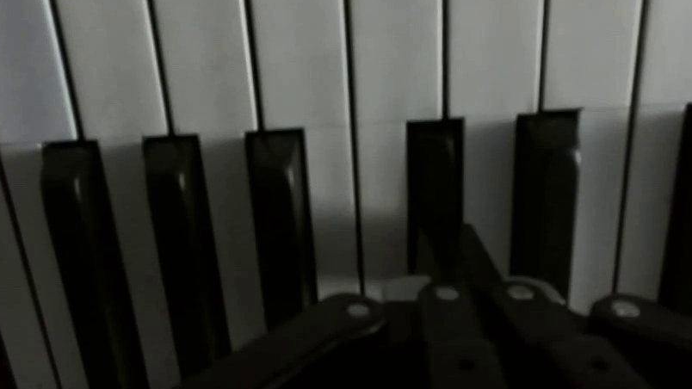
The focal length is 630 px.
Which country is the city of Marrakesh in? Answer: Morocco
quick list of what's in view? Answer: Black keys, white keys, dark gripper fingers
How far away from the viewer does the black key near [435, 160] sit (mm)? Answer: 161
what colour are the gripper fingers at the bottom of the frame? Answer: The gripper fingers are black.
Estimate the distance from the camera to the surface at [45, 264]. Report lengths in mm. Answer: 177
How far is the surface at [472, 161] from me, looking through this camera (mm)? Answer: 166
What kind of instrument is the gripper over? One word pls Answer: Piano
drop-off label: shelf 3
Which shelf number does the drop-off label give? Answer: Shelf 3
